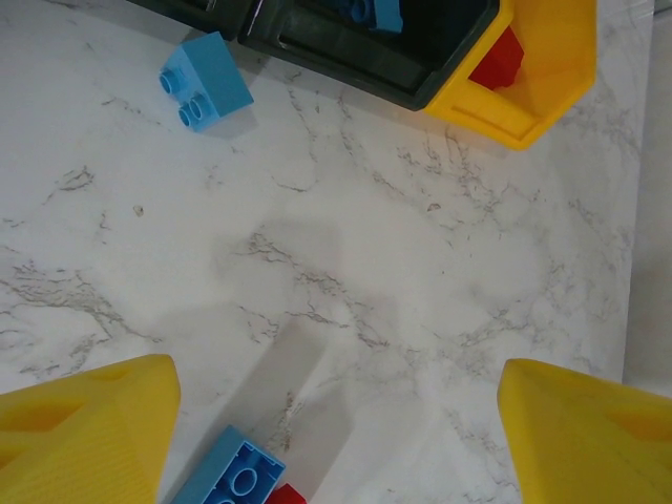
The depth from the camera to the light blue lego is 16.9 cm.
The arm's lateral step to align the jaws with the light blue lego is 5.6 cm to the left.
